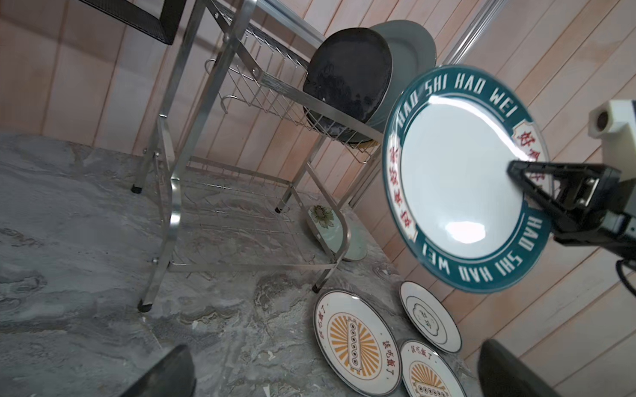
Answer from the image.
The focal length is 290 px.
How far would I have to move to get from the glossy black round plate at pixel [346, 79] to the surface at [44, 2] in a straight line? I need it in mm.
About 461 mm.
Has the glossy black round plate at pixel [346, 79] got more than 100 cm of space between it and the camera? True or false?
False
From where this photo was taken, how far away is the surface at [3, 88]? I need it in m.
Close to 0.483 m.
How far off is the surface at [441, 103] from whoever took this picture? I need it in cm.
Roughly 27.5 cm.
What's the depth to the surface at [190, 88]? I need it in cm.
61.7 cm.
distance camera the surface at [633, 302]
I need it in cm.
Around 56.4 cm.
